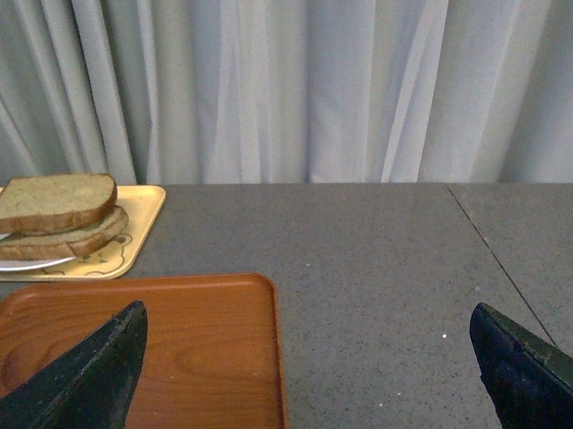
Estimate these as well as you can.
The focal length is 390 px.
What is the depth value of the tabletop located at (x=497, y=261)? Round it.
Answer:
about 50 centimeters
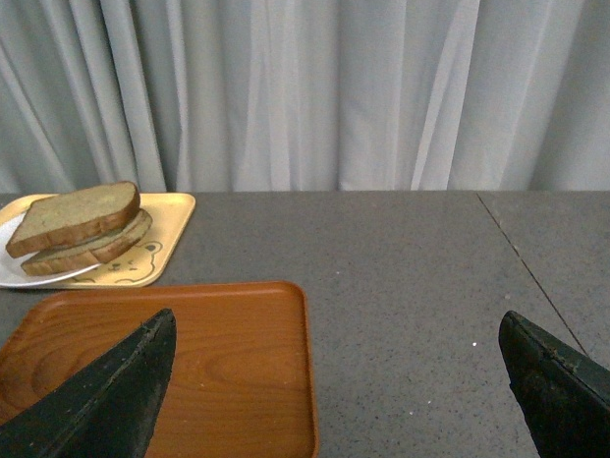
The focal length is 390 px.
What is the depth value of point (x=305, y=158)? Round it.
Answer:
about 66 centimeters
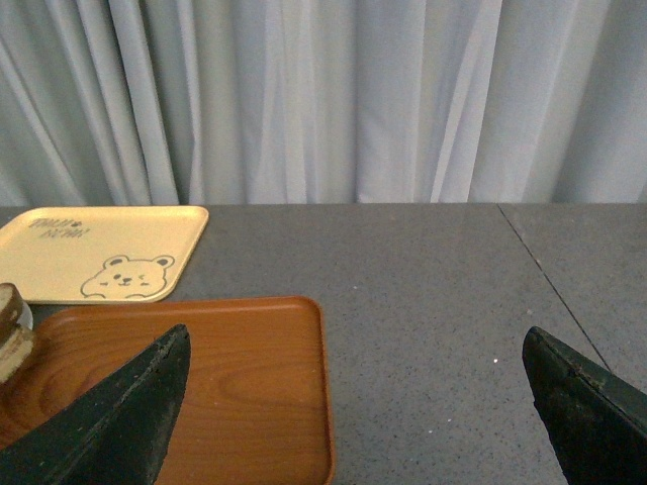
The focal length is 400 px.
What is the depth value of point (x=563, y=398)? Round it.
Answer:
about 8 centimeters
